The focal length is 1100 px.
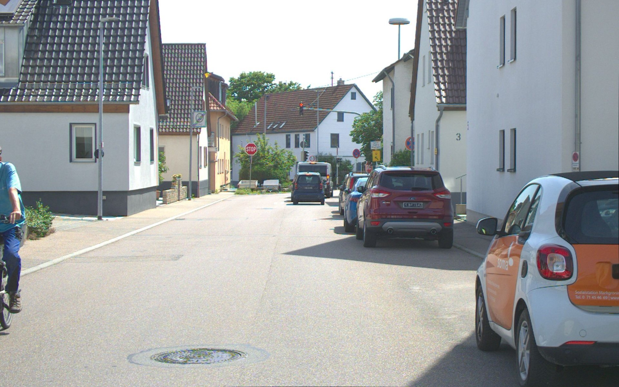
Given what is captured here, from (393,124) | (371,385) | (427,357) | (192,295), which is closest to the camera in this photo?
(371,385)

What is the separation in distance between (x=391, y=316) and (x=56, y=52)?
98.0ft

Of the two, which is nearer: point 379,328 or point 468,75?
point 379,328

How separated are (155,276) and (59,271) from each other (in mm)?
2074

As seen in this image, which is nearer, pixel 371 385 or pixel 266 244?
pixel 371 385

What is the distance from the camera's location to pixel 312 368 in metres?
8.51

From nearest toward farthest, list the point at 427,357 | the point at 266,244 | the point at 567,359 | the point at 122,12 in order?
the point at 567,359 < the point at 427,357 < the point at 266,244 < the point at 122,12

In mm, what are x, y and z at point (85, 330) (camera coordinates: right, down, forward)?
(-2146, 1350, 10667)

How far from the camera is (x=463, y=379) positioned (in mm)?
8204

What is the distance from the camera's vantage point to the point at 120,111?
38024 mm

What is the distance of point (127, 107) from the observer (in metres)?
37.9

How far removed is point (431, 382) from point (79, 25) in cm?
3412

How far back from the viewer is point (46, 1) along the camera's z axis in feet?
131

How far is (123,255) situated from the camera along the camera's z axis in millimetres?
20649

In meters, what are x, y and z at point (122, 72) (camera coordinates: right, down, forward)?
(-6.50, -4.08, 38.67)

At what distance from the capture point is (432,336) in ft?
33.7

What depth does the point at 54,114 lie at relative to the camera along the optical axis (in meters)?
38.1

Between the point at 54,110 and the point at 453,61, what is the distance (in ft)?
45.4

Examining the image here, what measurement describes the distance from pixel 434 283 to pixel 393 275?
3.98ft

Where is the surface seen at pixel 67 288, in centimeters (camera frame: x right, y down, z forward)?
(-321, 131, 1479)

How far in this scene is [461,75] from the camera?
124 feet

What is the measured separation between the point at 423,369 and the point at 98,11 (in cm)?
3386

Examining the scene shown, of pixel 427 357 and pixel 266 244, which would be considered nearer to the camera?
pixel 427 357
